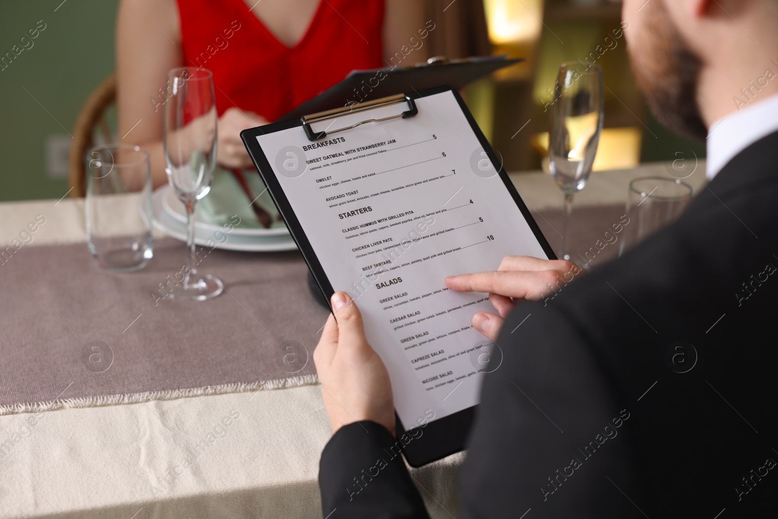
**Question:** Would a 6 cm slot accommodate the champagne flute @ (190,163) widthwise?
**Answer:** Yes

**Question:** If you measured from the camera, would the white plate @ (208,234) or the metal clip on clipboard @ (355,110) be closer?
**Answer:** The metal clip on clipboard

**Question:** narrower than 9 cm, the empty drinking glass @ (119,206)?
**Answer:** Yes

